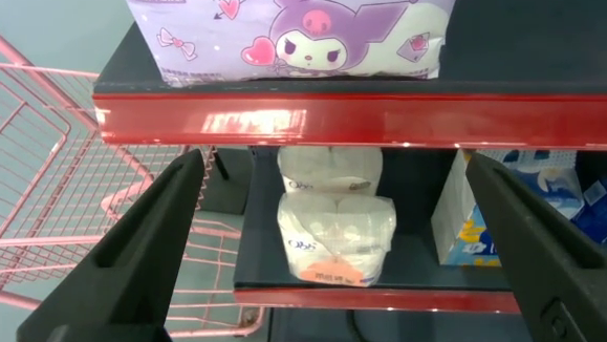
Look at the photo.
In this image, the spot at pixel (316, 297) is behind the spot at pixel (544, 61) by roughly 332 mm.
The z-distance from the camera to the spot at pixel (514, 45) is 260 mm.
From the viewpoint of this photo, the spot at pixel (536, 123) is 238 mm away.
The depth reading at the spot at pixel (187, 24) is 202 mm.
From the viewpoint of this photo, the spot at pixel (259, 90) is 242 mm away.
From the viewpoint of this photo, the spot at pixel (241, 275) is 593 mm away.
